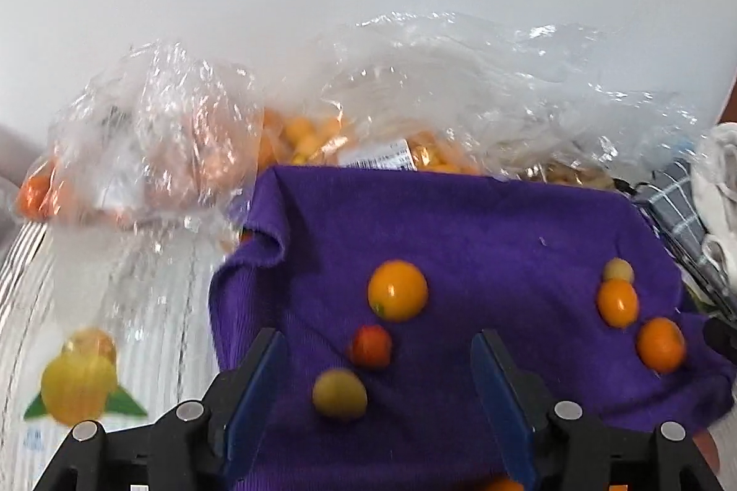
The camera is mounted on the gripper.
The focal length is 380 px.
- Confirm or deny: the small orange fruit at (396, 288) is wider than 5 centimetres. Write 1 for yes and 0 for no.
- 0
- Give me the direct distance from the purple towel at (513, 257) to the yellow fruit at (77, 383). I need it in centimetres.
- Roughly 30.7 centimetres.
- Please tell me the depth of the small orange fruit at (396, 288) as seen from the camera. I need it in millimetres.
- 208 millimetres.
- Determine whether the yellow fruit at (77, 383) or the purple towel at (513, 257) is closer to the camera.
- The yellow fruit is nearer.
